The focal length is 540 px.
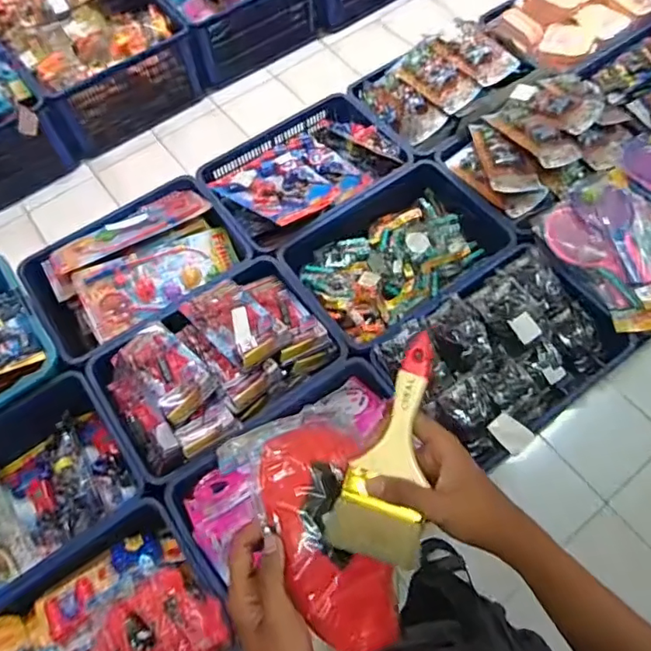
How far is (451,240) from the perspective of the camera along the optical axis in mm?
1628

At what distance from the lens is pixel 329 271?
165.2cm

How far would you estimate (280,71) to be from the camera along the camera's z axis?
229.8cm

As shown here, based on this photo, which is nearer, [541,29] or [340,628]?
[340,628]

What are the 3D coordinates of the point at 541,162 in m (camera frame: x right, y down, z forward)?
(0.626, -0.473, 1.566)

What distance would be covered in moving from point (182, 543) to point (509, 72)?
1.662 metres

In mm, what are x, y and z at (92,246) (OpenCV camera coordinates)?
(-681, -230, 1572)

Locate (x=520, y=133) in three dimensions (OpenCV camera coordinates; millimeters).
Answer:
(583, -574, 1608)

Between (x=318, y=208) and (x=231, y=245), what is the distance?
291 mm

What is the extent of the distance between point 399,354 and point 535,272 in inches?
17.72

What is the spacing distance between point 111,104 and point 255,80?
1.959ft

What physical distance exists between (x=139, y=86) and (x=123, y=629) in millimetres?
1859

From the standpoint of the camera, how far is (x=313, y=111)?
195.6cm

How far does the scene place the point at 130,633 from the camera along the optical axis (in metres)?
1.075

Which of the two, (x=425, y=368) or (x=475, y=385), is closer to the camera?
(x=425, y=368)

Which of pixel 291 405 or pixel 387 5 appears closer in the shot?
pixel 291 405

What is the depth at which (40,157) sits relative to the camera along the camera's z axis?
6.611ft

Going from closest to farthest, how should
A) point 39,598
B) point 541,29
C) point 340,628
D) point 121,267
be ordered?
point 340,628 < point 39,598 < point 121,267 < point 541,29

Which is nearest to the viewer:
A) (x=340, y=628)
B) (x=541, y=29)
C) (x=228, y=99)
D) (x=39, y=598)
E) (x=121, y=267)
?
(x=340, y=628)

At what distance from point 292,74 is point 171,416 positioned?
1642 millimetres

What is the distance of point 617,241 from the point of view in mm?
1451

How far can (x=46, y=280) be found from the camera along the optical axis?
1.613m

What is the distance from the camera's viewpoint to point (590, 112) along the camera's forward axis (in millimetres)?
1629
